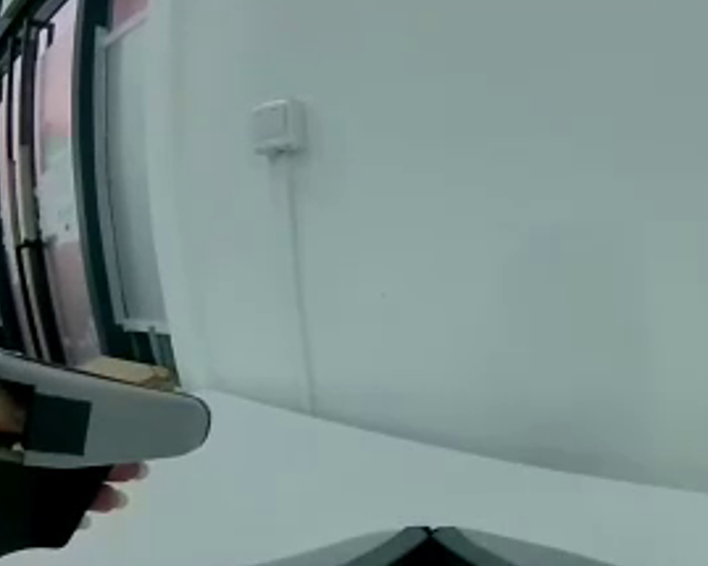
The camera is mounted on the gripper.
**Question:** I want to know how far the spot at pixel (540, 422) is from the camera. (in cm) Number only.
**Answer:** 50.0

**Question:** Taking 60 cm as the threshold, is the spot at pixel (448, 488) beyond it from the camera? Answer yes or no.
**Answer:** no

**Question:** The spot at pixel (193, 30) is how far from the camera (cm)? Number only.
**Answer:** 75.0

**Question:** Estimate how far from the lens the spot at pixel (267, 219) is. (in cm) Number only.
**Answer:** 71.1

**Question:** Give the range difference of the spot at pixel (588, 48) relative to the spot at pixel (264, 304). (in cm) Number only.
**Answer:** -33.3

